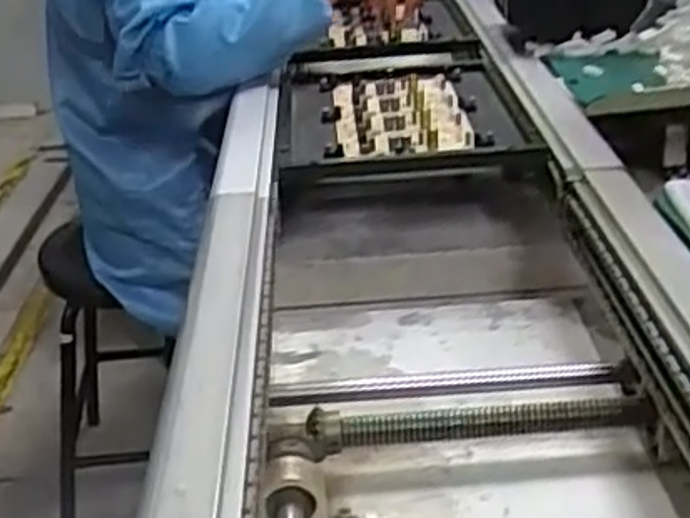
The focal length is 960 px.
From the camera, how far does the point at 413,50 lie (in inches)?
46.48

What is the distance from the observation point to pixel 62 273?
4.243ft

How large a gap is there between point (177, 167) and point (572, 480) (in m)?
0.699

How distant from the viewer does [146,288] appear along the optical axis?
1.232m

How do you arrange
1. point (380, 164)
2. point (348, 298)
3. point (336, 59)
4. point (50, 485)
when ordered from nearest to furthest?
1. point (380, 164)
2. point (348, 298)
3. point (336, 59)
4. point (50, 485)

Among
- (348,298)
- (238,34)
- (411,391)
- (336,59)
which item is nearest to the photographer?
(411,391)

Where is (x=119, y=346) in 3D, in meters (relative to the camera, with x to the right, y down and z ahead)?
(-0.373, 0.145, 1.591)

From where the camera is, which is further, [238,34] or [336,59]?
[336,59]

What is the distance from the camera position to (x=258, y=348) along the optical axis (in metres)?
0.580

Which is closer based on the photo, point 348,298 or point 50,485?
point 348,298

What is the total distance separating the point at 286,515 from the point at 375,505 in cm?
7.6

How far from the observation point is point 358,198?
1.033m

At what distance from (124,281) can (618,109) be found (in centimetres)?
66.7

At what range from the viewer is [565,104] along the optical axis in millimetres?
915

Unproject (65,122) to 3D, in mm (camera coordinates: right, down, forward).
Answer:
(-348, -170, 1201)

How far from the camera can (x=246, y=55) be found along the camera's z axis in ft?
3.392

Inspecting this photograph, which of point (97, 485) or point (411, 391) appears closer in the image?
point (411, 391)

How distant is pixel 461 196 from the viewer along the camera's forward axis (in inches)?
40.86

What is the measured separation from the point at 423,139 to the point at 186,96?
0.307 metres

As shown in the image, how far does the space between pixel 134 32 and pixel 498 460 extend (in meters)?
0.606

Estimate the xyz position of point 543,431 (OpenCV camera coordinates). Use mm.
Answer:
(132, 114, 632)

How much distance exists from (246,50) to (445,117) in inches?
9.55

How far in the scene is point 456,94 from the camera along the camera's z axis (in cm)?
97.8
